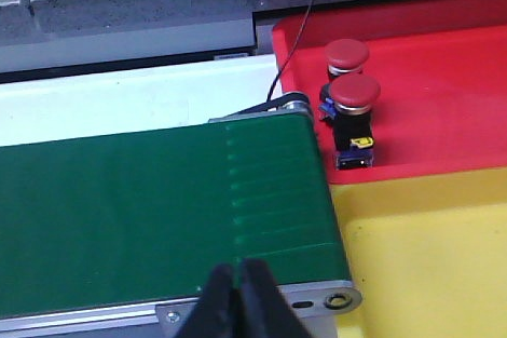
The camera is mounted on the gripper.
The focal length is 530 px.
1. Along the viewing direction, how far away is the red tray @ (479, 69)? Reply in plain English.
The z-distance from the camera to the red tray @ (479, 69) is 527 millimeters.
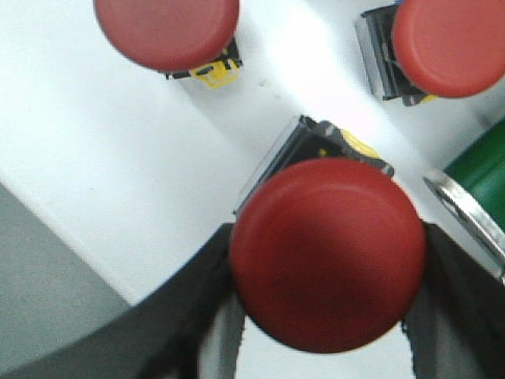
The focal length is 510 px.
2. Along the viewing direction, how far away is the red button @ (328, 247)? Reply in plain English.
The z-distance from the camera to the red button @ (328, 247) is 103 millimeters.
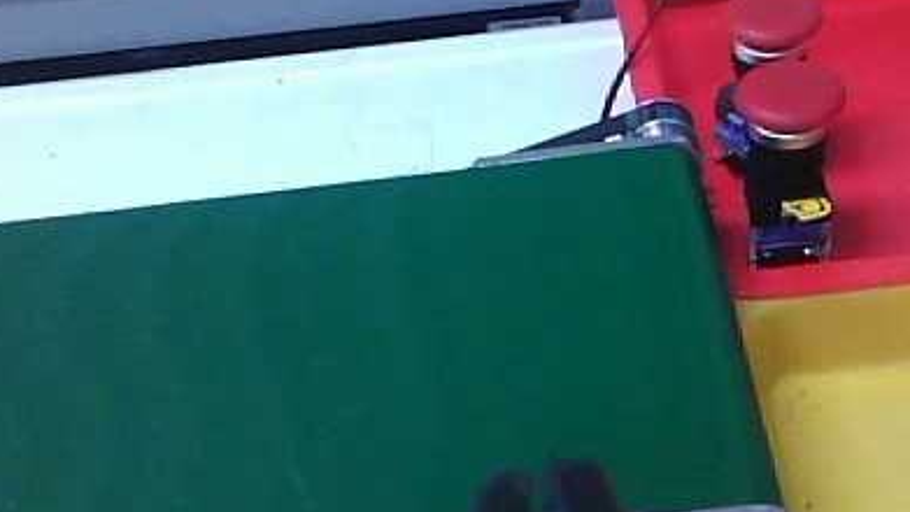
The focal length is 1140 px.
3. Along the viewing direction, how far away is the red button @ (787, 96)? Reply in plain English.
The z-distance from the camera to the red button @ (787, 96) is 400 millimeters.
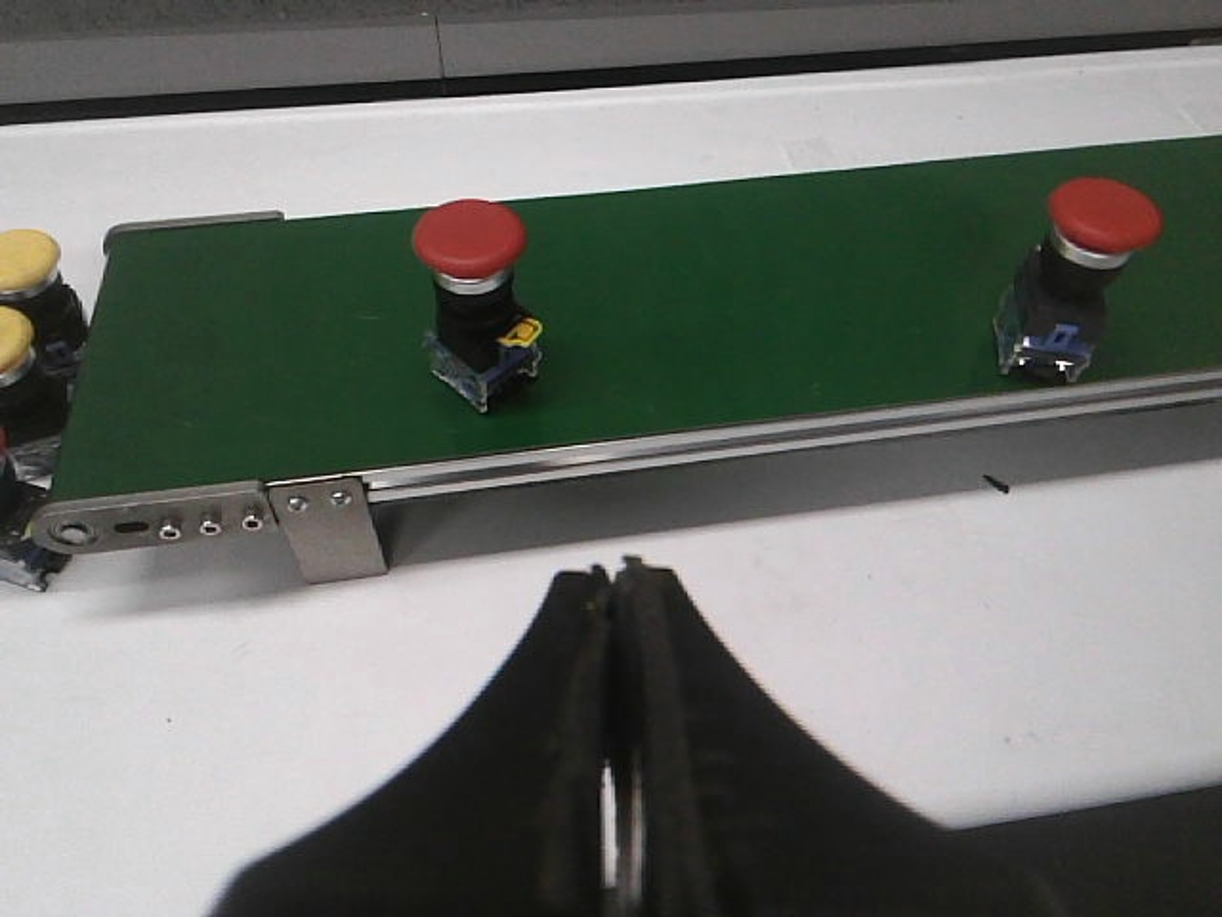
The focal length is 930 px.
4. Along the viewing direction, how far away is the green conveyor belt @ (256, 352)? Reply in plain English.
The z-distance from the camera to the green conveyor belt @ (256, 352) is 383 millimeters.
